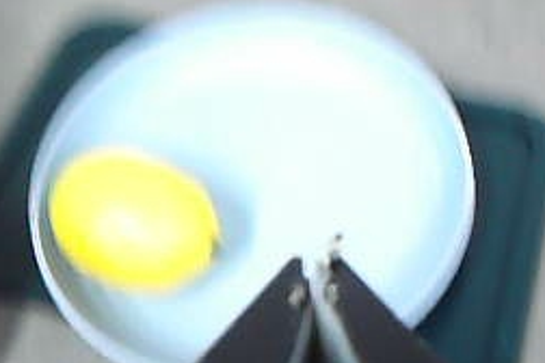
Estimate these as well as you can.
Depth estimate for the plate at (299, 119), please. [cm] The plate at (299, 119) sits about 47.6 cm away.
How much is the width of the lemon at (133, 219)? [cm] Maybe 7.5 cm.
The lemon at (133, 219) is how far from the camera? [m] Depth: 0.394 m.
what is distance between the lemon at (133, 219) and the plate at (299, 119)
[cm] Approximately 11.2 cm.
